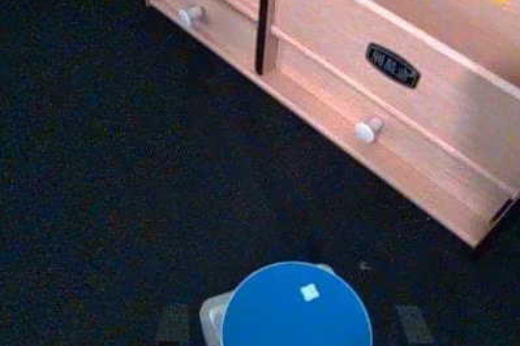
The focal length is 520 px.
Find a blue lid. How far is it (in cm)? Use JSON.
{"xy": [295, 327], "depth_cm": 18.1}
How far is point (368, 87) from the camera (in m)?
0.268
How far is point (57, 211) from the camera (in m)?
0.267
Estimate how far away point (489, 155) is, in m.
0.235
